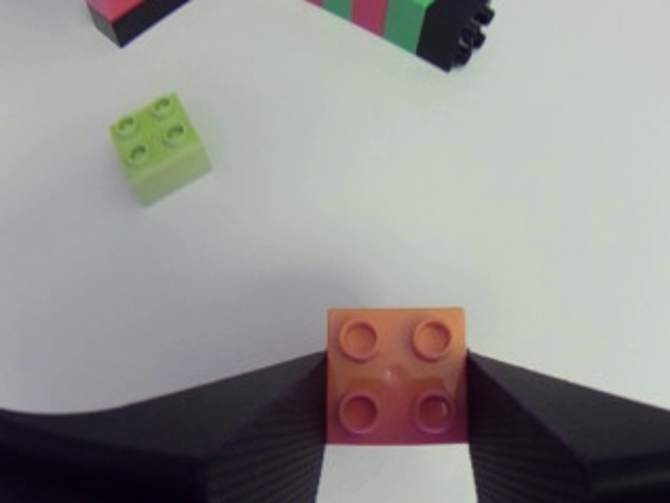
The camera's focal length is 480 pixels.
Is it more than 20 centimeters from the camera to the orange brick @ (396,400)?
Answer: no
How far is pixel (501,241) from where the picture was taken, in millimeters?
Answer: 179 millimeters
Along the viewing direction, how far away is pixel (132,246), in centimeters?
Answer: 17.7 centimeters
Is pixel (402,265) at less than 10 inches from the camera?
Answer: yes
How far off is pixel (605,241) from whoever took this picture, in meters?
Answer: 0.180 meters
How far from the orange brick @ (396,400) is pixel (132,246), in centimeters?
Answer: 12.2 centimeters
